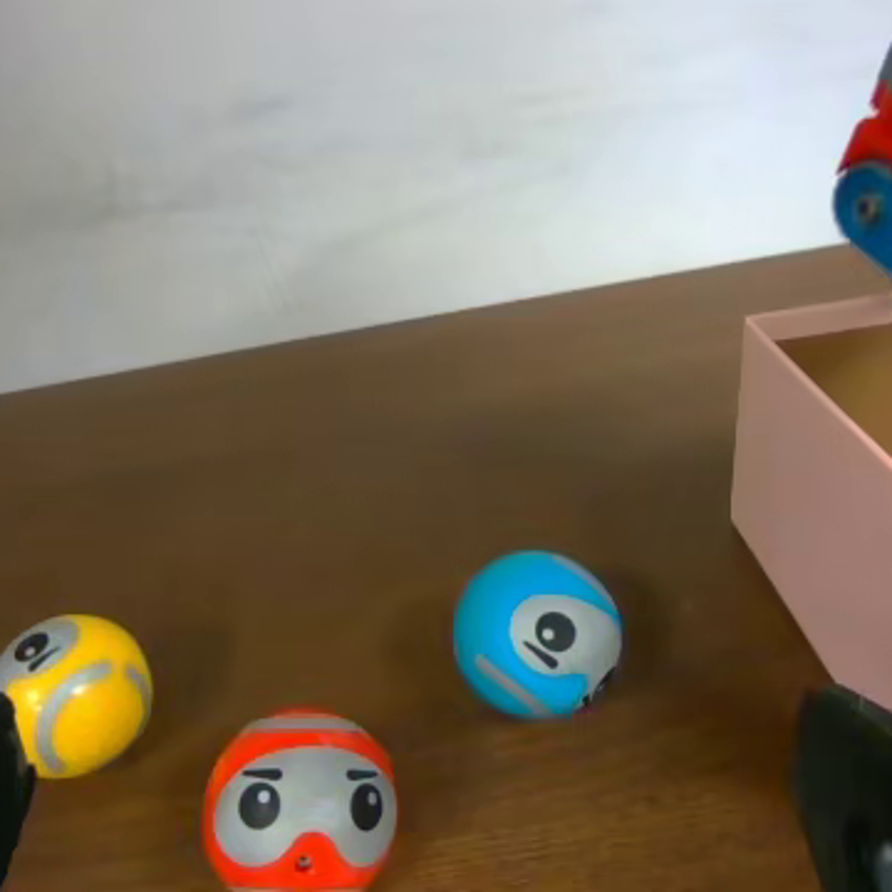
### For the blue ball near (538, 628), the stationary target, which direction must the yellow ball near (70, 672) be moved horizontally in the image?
right

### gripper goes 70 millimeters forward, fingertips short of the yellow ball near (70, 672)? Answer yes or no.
yes

